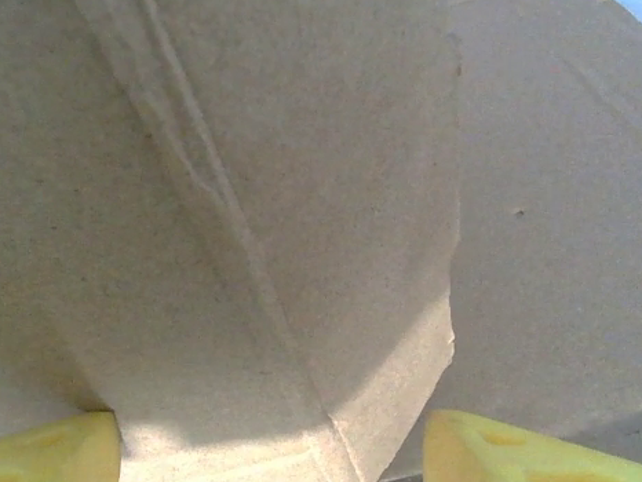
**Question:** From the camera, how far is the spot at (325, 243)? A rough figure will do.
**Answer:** 8 centimeters

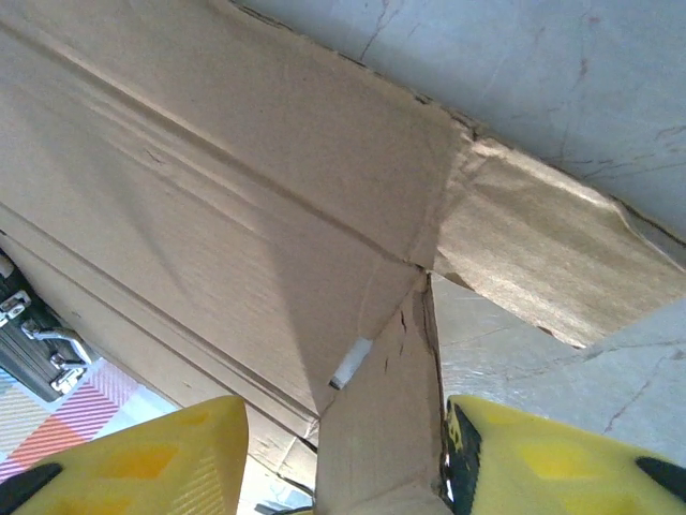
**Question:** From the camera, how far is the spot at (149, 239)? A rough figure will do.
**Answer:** 20 centimeters

